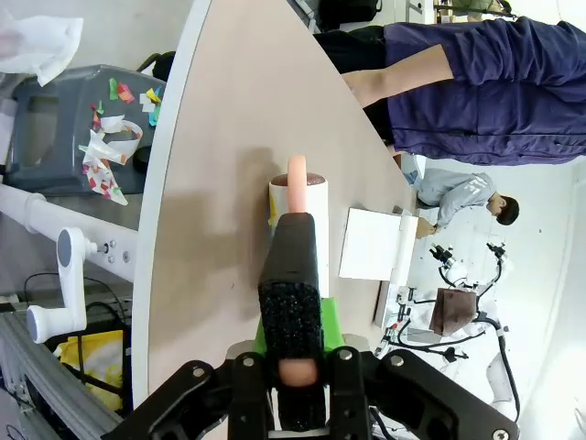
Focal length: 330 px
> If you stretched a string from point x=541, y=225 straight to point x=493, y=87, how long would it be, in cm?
Approx. 369.3 centimetres
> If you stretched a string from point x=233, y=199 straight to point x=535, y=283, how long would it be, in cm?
Approx. 417.2 centimetres
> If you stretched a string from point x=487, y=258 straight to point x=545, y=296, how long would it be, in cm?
Approx. 89.5 centimetres
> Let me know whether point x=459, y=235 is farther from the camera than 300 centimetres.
Yes
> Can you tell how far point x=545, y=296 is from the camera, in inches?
Approx. 123.3 inches
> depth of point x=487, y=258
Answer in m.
Approx. 3.514 metres
